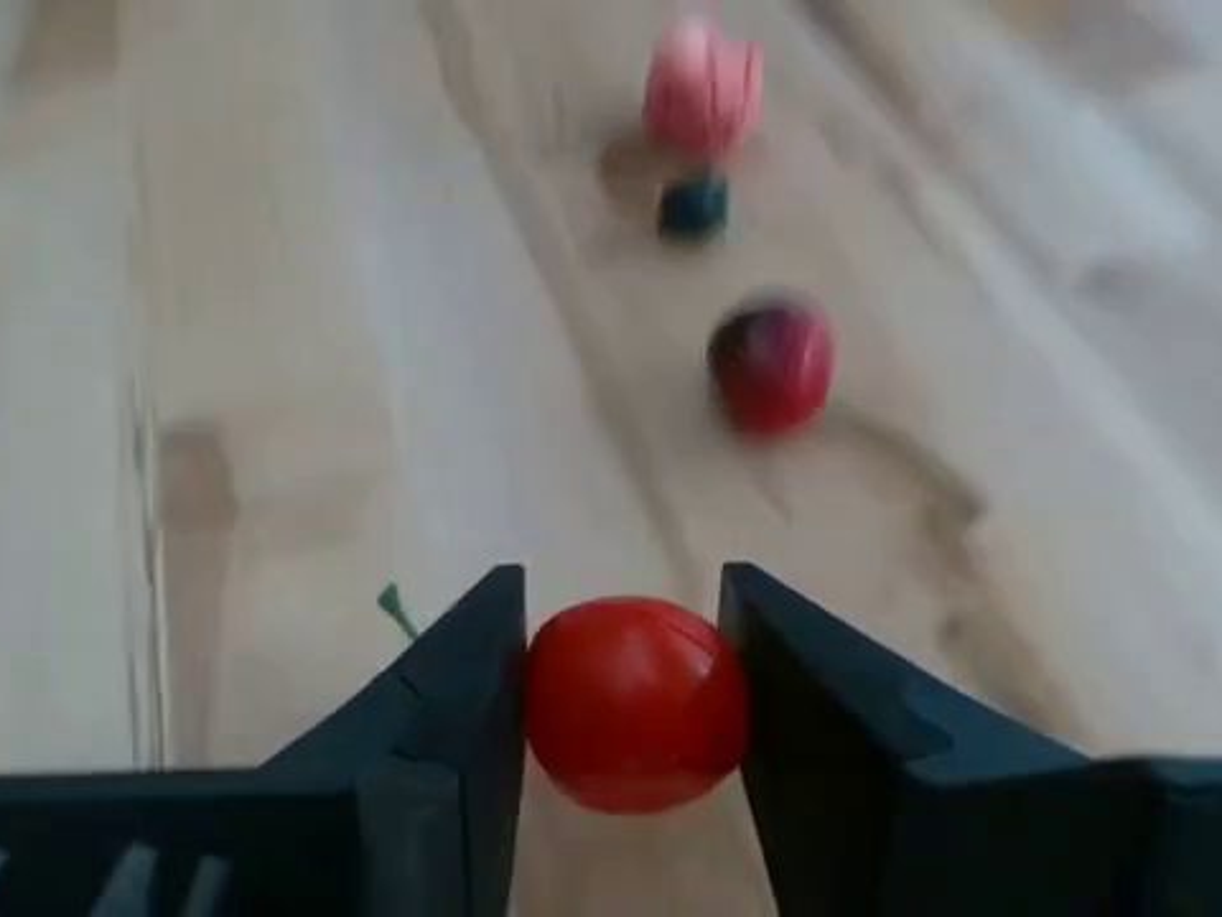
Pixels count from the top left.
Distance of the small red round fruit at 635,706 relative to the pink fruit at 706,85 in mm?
Estimated: 145 millimetres.
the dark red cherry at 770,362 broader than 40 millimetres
No.
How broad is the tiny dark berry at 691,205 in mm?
Approximately 14 millimetres.
